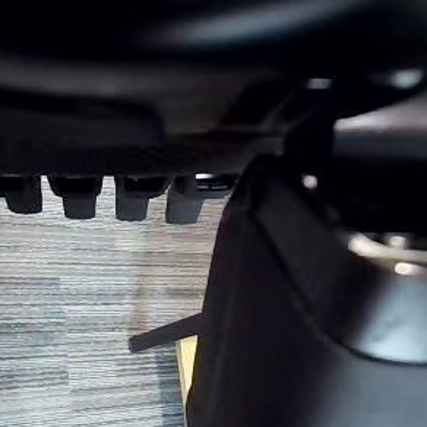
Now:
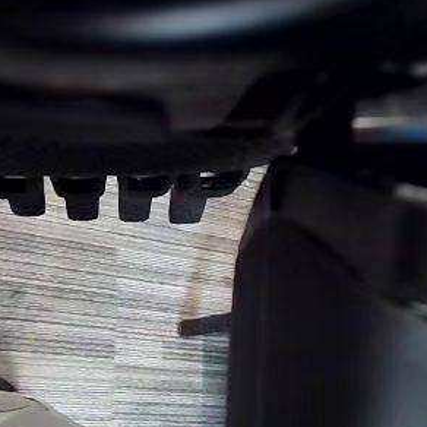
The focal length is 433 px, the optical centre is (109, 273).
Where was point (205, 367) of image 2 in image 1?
[160, 378]
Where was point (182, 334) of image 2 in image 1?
[133, 349]
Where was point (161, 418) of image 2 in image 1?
out of view
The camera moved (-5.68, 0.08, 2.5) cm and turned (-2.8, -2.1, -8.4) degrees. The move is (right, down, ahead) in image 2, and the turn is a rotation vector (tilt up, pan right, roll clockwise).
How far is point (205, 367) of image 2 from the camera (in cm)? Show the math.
Same point in image 1: (160, 378)
Lens distortion: small
With the camera's turn undone = (160, 378) rotated by (2.8, 2.1, 8.4) degrees = (161, 364)
Parallax in x = 161 - 205 = -44 px
Pixels from centre = 161 - 109 = 52 px
Depth = (focal length * move right - pixels from centre * move ahead) / parallax = (433 * (-5.68) - 52 * 2.5) / (-44) = (-2459.44 - 130) / (-44) = -2589.44 / (-44) = 58.9 cm
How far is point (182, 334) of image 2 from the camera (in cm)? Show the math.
Same point in image 1: (133, 349)
Lens distortion: small
With the camera's turn undone = (133, 349) rotated by (2.8, 2.1, 8.4) degrees = (139, 331)
Parallax in x = 139 - 182 = -43 px
Pixels from centre = 139 - 109 = 30 px
Depth = (focal length * move right - pixels from centre * move ahead) / parallax = (433 * (-5.68) - 30 * 2.5) / (-43) = (-2459.44 - 75) / (-43) = -2534.44 / (-43) = 58.9 cm
